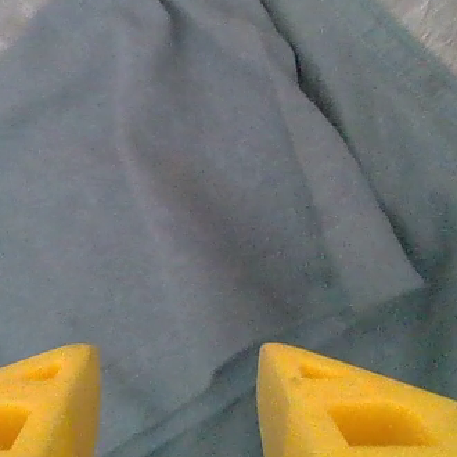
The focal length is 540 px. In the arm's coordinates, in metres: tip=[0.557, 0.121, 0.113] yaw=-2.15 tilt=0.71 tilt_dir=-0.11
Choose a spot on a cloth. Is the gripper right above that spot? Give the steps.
Cloth: pixel (213, 162)
Going straight down, the gripper lands at: (274, 320)
Error right in the picture ≈ -0.018 m
Error up in the picture ≈ 0.050 m
Picture right, in the arm's axes = (cos(yaw), sin(yaw)) = (cos(-2.15), sin(-2.15)) = (-0.547, -0.837)
Picture up, in the arm's axes = (-sin(yaw), cos(yaw)) = (0.837, -0.547)
Move = error right × picture right + error up × picture up = -0.018 × (-0.547, -0.837) + 0.050 × (0.837, -0.547) = (0.052, -0.012) m
Target = tip + move = (0.557, 0.121) + (0.052, -0.012) = (0.609, 0.109) m
Distance to move = √(0.052² + (-0.012)²) = 0.053 m
Lined up (within 0.02 m)? 0.053 ≥ 0.02, so no
